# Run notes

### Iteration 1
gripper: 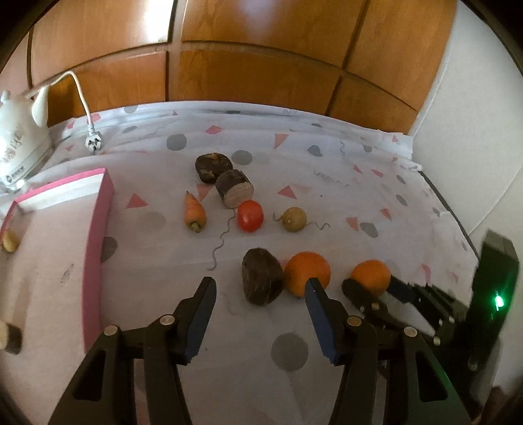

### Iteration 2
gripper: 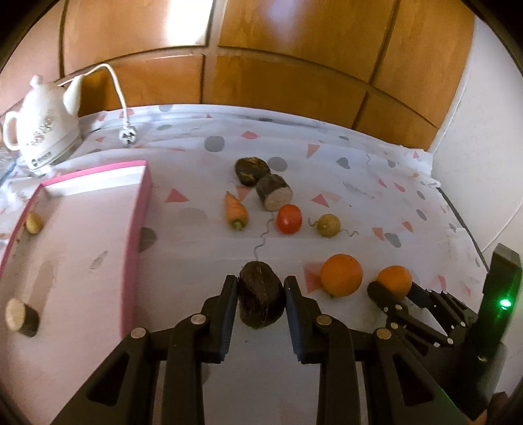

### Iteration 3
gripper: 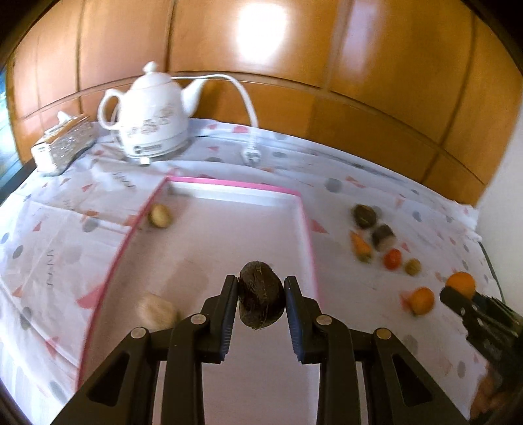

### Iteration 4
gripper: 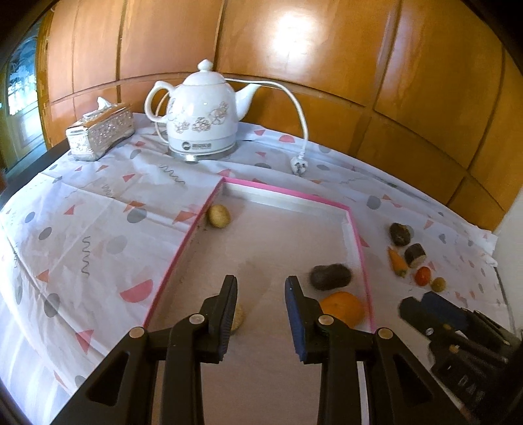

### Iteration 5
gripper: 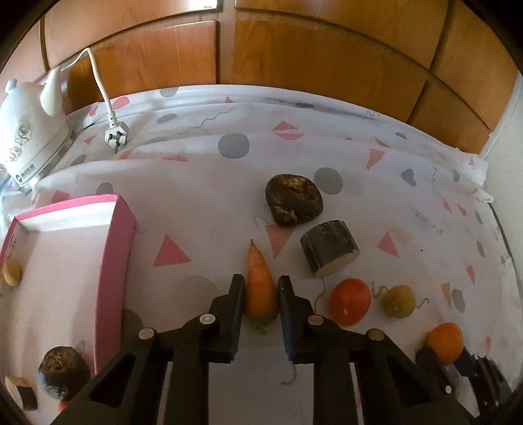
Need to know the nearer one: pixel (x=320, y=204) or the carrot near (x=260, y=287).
the carrot near (x=260, y=287)

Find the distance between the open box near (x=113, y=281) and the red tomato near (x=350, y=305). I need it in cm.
14 centimeters

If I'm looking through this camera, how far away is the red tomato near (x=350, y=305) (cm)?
10 centimeters

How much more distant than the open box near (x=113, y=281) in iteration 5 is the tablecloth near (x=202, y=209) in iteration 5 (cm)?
6 centimeters

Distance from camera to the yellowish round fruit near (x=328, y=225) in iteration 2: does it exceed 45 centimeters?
no

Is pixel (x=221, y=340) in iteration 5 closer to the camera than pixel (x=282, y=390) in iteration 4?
yes

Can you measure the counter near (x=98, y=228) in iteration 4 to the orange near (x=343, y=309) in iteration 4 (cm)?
30 centimeters

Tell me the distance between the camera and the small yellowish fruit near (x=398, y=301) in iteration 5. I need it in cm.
11 centimeters

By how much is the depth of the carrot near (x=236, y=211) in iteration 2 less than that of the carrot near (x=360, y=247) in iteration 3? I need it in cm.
5 centimeters

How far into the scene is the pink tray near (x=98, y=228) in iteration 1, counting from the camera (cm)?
14 centimeters

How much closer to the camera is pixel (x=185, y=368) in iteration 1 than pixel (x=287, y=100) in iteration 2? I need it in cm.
28 centimeters

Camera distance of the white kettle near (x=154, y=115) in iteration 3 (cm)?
27 centimeters

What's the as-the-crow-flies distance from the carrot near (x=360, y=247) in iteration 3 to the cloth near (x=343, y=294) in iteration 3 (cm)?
8 centimeters

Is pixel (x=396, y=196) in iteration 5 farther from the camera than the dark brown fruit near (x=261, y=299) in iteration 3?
yes

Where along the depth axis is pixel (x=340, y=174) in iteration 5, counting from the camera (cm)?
19 centimeters

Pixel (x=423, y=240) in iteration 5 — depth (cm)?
16 centimeters

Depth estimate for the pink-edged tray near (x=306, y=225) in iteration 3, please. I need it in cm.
22 centimeters

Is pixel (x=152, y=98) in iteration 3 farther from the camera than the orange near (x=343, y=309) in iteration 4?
yes

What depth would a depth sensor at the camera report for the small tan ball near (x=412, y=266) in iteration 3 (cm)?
23 centimeters

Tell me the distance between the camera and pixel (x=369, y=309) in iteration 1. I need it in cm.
13 centimeters

